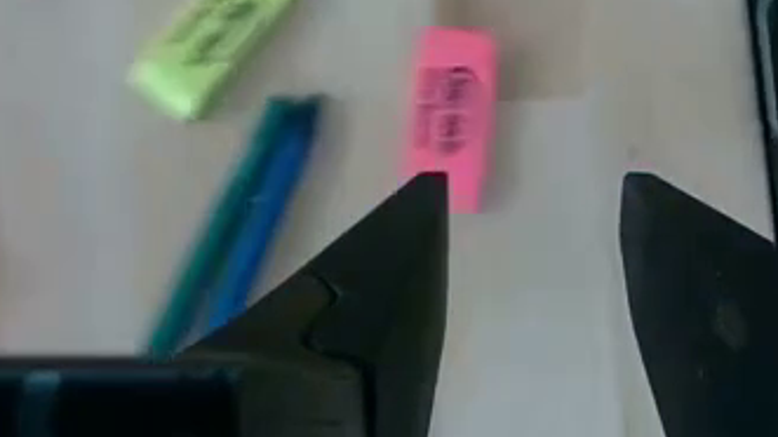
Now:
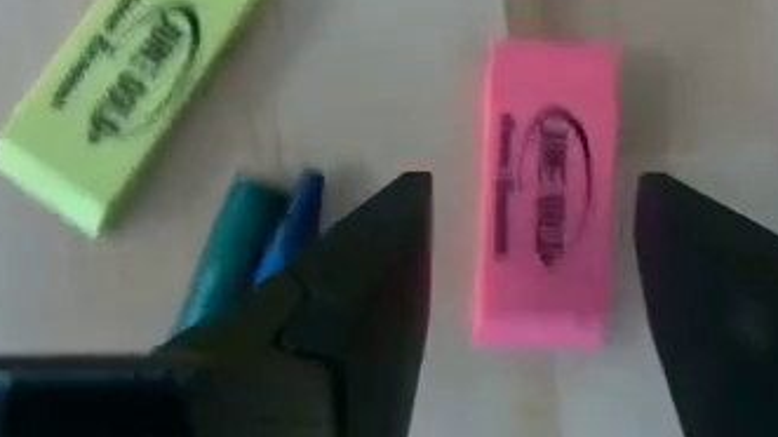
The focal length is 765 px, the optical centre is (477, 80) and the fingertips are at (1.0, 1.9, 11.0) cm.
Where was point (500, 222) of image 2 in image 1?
[422, 127]
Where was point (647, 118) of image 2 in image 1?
[515, 79]
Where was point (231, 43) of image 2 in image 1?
[277, 16]
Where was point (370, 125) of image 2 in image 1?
[352, 69]
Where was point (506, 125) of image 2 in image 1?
[430, 74]
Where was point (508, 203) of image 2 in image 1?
[428, 117]
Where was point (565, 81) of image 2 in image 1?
[468, 53]
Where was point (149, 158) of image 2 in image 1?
[225, 76]
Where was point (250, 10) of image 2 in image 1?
out of view
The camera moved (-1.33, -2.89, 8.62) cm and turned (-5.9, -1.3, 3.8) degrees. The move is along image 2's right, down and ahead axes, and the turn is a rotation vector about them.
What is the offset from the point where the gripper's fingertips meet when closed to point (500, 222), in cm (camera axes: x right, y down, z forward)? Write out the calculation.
Match in image 1: (422, 127)
Lens distortion: small
Corrected for the turn = (422, 127) rotated by (5.9, 1.3, -3.8) degrees = (440, 51)
Disparity in y = 51 - 222 = -171 px
Pixels from centre = 51 - 80 = -29 px
Depth = (focal length * move down - pixels from centre * move ahead) / disparity = (765 * (-2.89) - (-29) * 8.62) / (-171) = (-2210.85 - (-249.98)) / (-171) = -1960.87 / (-171) = 11.5 cm
Right of the camera = (x - centre x) * depth / focal length = (500 - 477) * 11.5 / 765 = 0.3 cm
Down from the camera = (y - centre y) * depth / focal length = (222 - 80) * 11.5 / 765 = 2.1 cm
Offset = (right, down, depth) - fingertips = (0.3, 2.1, 11.5) - (1.0, 1.9, 11.0) = (-0.7, 0.2, 0.5) cm
Between the fingers? yes
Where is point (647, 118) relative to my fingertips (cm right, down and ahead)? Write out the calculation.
Match in image 1: (515, 79)
Lens distortion: small
Corrected for the turn = (515, 79) rotated by (5.9, 1.3, -3.8) degrees = (530, -3)
Disparity in y = -3 - 118 = -121 px
Pixels from centre = -3 - 80 = -83 px
Depth = (focal length * move down - pixels from centre * move ahead) / disparity = (765 * (-2.89) - (-83) * 8.62) / (-121) = (-2210.85 - (-715.46)) / (-121) = -1495.39 / (-121) = 12.4 cm
Right of the camera = (x - centre x) * depth / focal length = (647 - 477) * 12.4 / 765 = 2.8 cm
Down from the camera = (y - centre y) * depth / focal length = (118 - 80) * 12.4 / 765 = 0.6 cm
Offset = (right, down, depth) - fingertips = (2.8, 0.6, 12.4) - (1.0, 1.9, 11.0) = (1.8, -1.3, 1.4) cm
Between the fingers? no
